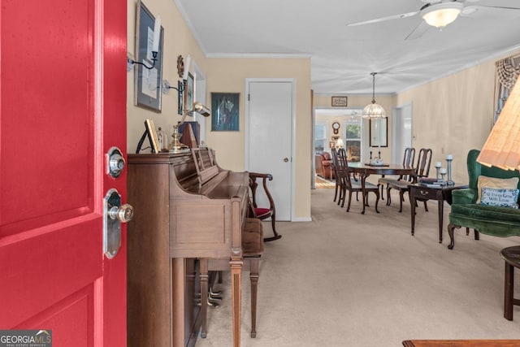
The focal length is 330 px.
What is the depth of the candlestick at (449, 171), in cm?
424.2
